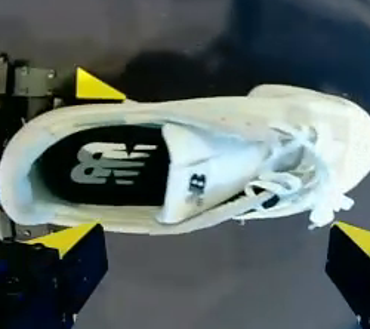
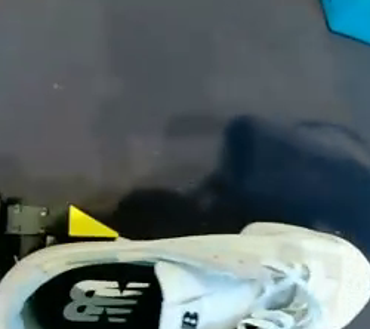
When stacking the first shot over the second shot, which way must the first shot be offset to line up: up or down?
Down
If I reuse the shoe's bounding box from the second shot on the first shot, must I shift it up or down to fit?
Up
